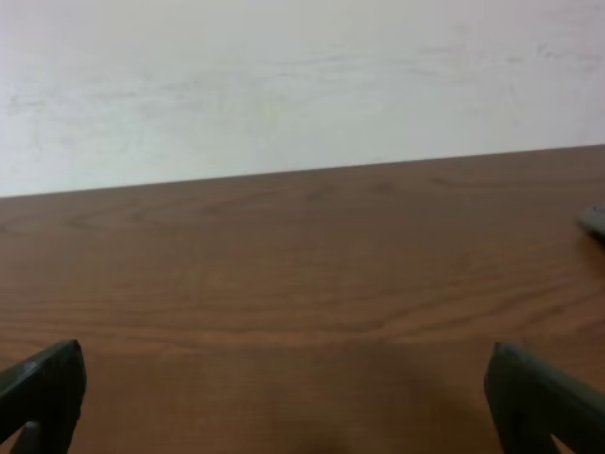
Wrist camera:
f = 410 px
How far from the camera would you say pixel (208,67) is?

around 53.5 cm

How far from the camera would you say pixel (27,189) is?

around 62.5 cm

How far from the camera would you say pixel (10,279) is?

around 43.3 cm

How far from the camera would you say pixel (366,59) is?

around 53.7 cm

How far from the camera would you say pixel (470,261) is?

around 39.5 cm

